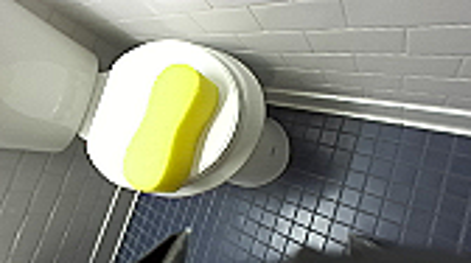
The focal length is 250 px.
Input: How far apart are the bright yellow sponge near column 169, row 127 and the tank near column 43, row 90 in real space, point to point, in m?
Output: 0.492 m
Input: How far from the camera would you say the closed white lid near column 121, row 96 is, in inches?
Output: 25.2 in
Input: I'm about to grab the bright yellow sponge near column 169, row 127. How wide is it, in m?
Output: 0.113 m
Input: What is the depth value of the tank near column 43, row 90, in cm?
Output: 66.6 cm
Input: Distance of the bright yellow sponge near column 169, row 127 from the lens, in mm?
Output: 412 mm
